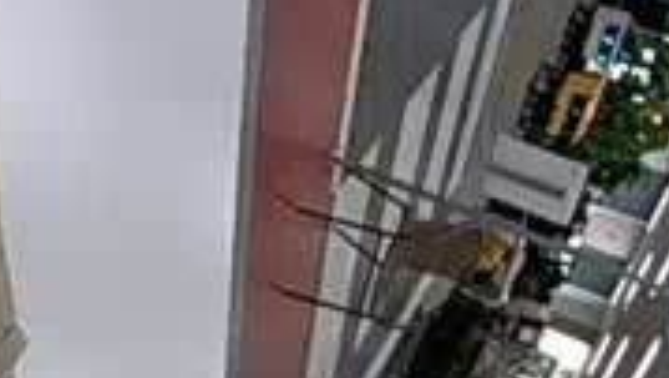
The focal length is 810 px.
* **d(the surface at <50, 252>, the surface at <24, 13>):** 152 mm
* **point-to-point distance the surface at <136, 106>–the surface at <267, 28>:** 2173 mm
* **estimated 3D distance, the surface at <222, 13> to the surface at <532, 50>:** 8359 mm
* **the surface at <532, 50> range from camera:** 8528 mm
